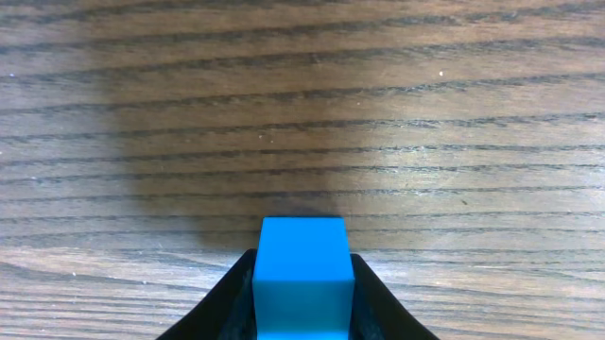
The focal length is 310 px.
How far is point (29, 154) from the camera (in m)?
0.09
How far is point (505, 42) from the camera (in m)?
0.08
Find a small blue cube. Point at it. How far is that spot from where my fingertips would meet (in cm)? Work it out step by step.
Where the fingertips would meet: pixel (302, 268), depth: about 9.9 cm
Small blue cube: pixel (303, 280), depth: about 7.6 cm
Forward = object depth - fingertip depth = 7.6 - 9.9 = -2.3 cm
Right of the fingertips: about 0.0 cm
Down from the fingertips: about -0.4 cm
Straight-line distance = sqrt(forward^2 + right^2 + down^2) = sqrt((-2.3)^2 + 0.0^2 + (-0.4)^2) = 2.3 cm
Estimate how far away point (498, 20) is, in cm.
7.6
